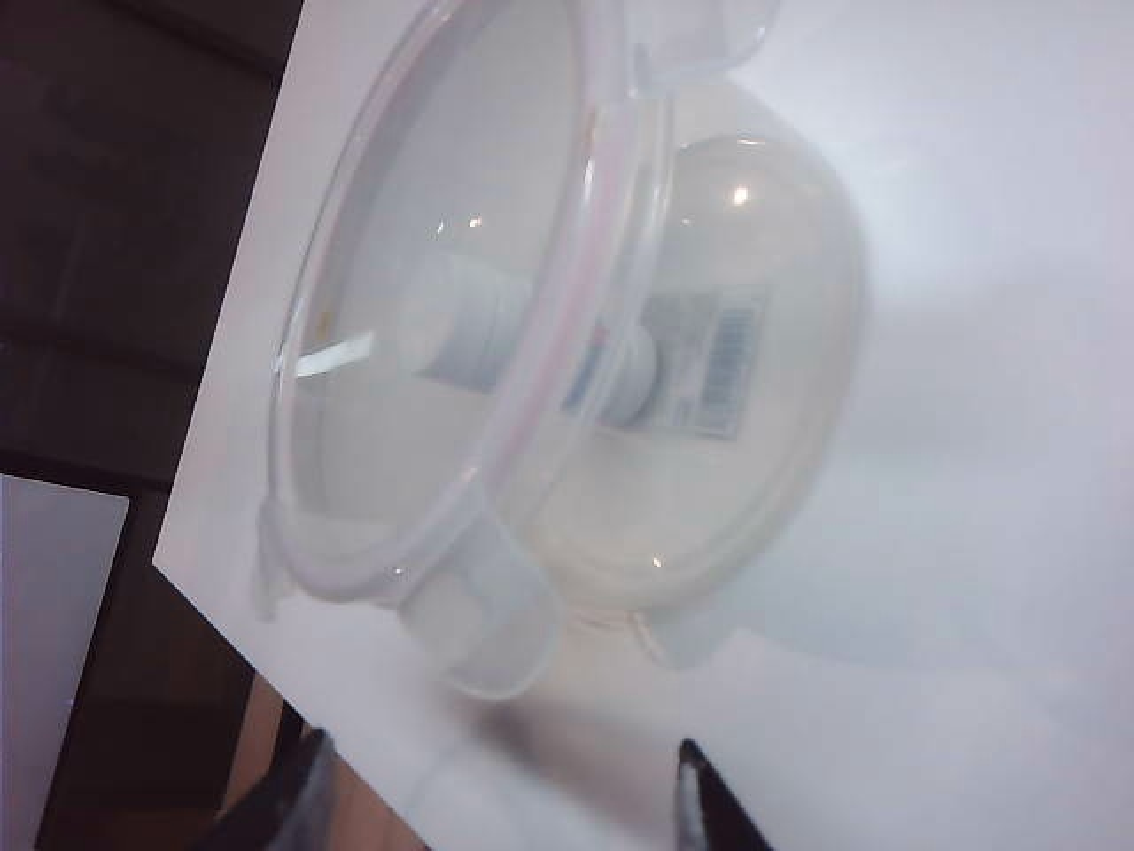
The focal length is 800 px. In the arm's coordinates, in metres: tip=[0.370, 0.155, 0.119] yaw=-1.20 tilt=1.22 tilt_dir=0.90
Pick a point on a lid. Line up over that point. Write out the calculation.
Lid: at (443, 302)
Spot straight below the gripper: (933, 756)
Gap right in the picture ≈ -0.076 m
Gap up in the picture ≈ 0.103 m
Picture right, in the arm's axes = (cos(yaw), sin(yaw)) = (cos(-1.20), sin(-1.20)) = (0.362, -0.932)
Picture up, in the arm's axes = (-sin(yaw), cos(yaw)) = (0.932, 0.362)
Move = gap right × picture right + gap up × picture up = -0.076 × (0.362, -0.932) + 0.103 × (0.932, 0.362) = (0.068, 0.108) m
Target = tip + move = (0.370, 0.155) + (0.068, 0.108) = (0.438, 0.263) m
Length of the move = √(0.068² + 0.108²) = 0.128 m
Lined up before the move (within 0.02 m)? 0.128 ≥ 0.02, so no
